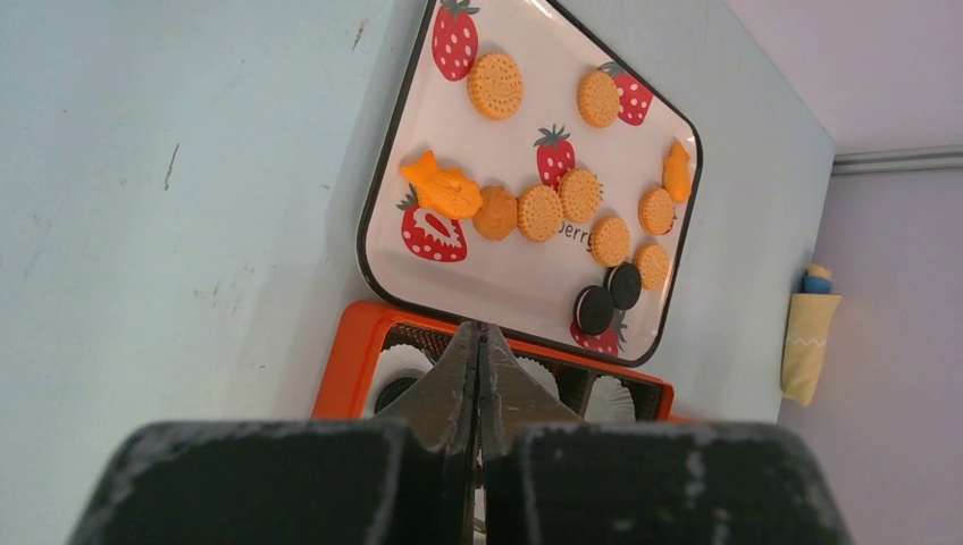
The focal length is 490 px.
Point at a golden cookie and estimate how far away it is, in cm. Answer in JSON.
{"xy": [496, 87], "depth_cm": 36.3}
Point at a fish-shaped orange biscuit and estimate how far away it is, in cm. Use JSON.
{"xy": [450, 193], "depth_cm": 33.9}
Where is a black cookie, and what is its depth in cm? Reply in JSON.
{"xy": [593, 301], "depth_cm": 45.1}
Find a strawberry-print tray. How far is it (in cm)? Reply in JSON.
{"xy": [452, 275], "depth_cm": 36.7}
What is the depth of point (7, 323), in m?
0.23
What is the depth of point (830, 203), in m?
0.83
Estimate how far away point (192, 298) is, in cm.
26.9
